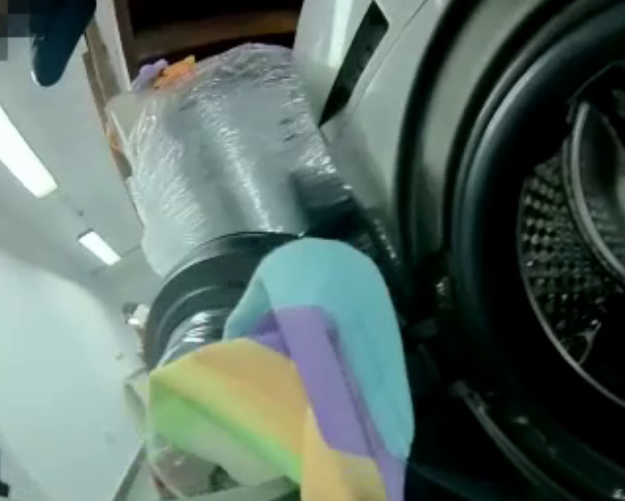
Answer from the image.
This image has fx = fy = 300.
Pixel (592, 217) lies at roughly forty-four centimetres from the camera.
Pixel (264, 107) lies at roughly fifty-four centimetres from the camera.
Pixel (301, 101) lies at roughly fifty-six centimetres from the camera.
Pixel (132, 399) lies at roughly two hundred ninety-one centimetres from the camera.
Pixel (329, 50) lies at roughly twenty-eight centimetres from the camera.
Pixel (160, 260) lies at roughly seventy-two centimetres from the camera.
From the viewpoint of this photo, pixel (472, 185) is twenty centimetres away.
